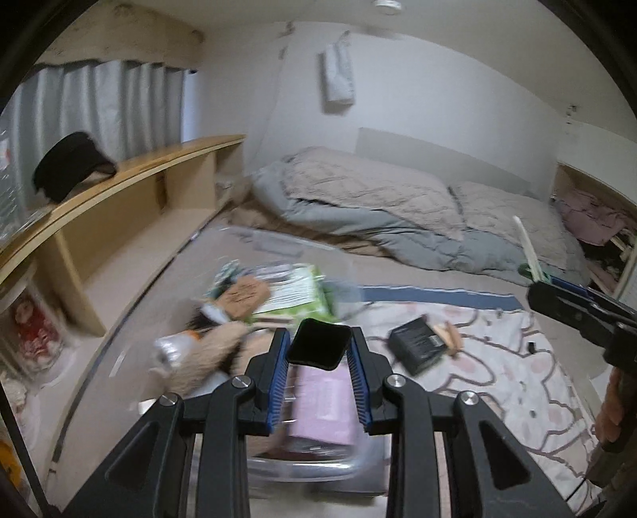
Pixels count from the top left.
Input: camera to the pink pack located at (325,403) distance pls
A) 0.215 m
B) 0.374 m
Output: A
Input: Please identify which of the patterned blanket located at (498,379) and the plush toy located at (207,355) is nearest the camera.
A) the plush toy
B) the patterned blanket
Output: A
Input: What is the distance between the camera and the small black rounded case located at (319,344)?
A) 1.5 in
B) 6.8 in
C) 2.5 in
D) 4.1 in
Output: D
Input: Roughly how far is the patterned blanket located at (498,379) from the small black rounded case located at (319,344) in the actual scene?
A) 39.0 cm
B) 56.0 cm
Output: B
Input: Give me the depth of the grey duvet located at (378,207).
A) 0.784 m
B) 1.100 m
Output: A
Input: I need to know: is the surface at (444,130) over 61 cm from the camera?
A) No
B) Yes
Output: B
